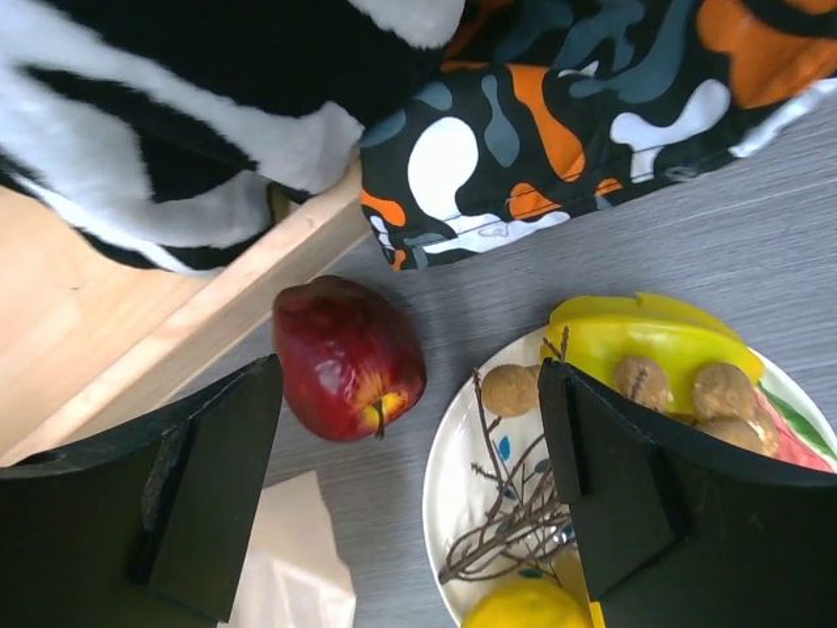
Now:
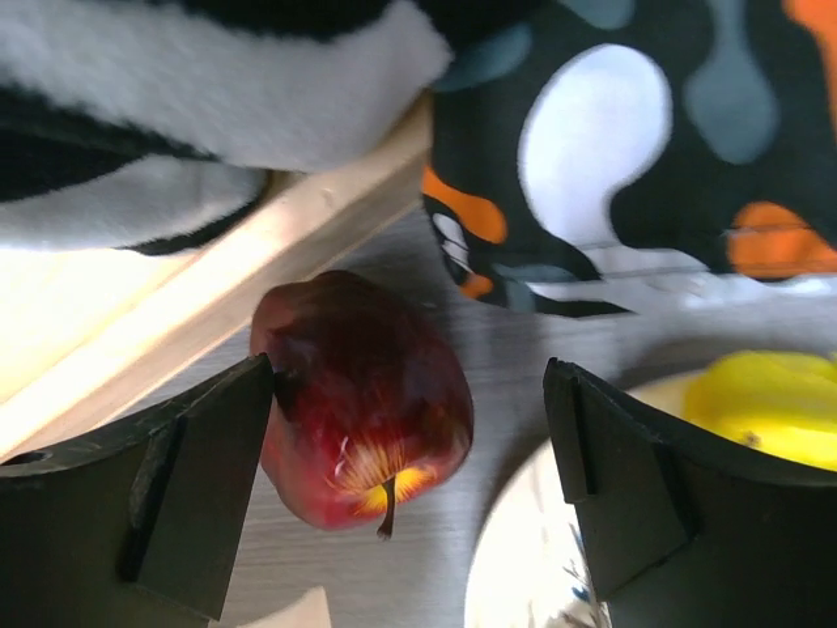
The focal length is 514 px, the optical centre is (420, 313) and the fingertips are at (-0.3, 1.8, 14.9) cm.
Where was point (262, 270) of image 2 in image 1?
[270, 270]
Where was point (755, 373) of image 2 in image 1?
[583, 303]
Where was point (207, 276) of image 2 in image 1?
[234, 278]
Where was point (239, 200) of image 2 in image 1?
[254, 230]
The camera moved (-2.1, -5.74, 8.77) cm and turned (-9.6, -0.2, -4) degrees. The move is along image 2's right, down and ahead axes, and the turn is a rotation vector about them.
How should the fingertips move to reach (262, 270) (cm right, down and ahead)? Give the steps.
Match in image 1: (270, 270)
Lens distortion: small
With the camera's turn undone = (270, 270) rotated by (9.6, 0.2, 4) degrees = (274, 171)
Disparity in y = 171 - 270 = -99 px
Pixels from centre = 171 - 313 = -142 px
Depth = (focal length × move down - pixels from centre × move ahead) / disparity = (514 × (-5.74) - (-142) × 8.77) / (-99) = (-2950.36 - (-1245.34)) / (-99) = -1705.02 / (-99) = 17.2 cm
Right of the camera = (x - centre x) × depth / focal length = (262 - 420) × 17.2 / 514 = -5.3 cm
Down from the camera = (y - centre y) × depth / focal length = (270 - 313) × 17.2 / 514 = -1.4 cm
From the fingertips = (right, down, depth) - fingertips = (-5.3, -1.4, 17.2) - (-0.3, 1.8, 14.9) = (-5.0, -3.2, 2.3) cm
Between the fingers? no
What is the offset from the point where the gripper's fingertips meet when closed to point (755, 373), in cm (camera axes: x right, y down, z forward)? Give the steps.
Match in image 1: (583, 303)
Lens distortion: small
With the camera's turn undone = (583, 303) rotated by (9.6, 0.2, 4) degrees = (591, 228)
Disparity in x = 591 - 755 = -164 px
Pixels from centre = 591 - 420 = 171 px
Depth = (focal length × move right - pixels from centre × move ahead) / disparity = (514 × (-2.1) - 171 × 8.77) / (-164) = (-1079.4 - 1499.67) / (-164) = -2579.07 / (-164) = 15.7 cm
Right of the camera ≈ 10.4 cm
Down from the camera ≈ 1.9 cm
From the fingertips = (right, down, depth) - fingertips = (10.4, 1.9, 15.7) - (-0.3, 1.8, 14.9) = (10.7, 0.1, 0.8) cm
Between the fingers? no
